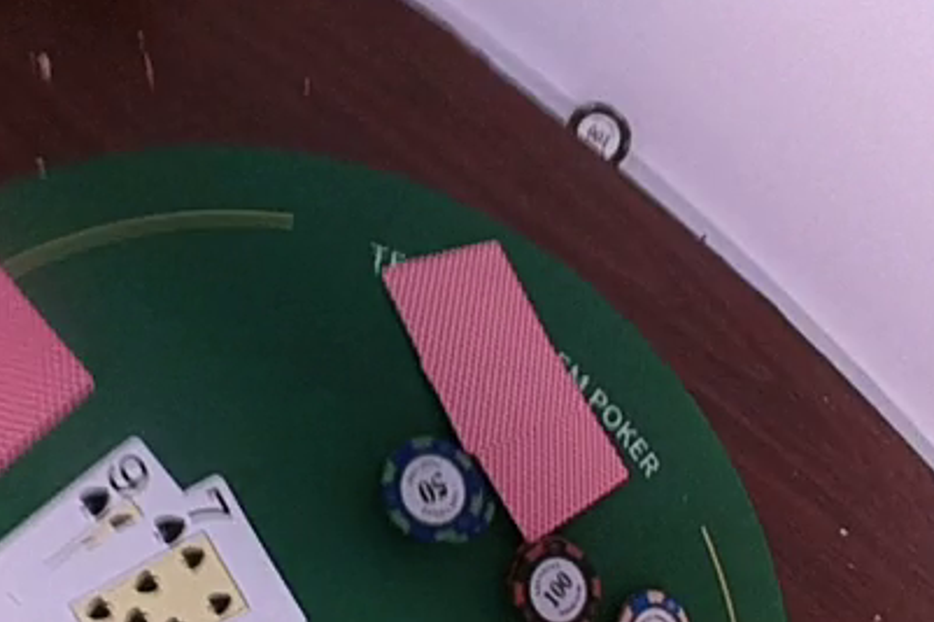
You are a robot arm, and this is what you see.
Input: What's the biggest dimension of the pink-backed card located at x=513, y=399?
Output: 12.8 centimeters.
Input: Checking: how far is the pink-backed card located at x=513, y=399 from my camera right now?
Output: 33.8 centimeters.
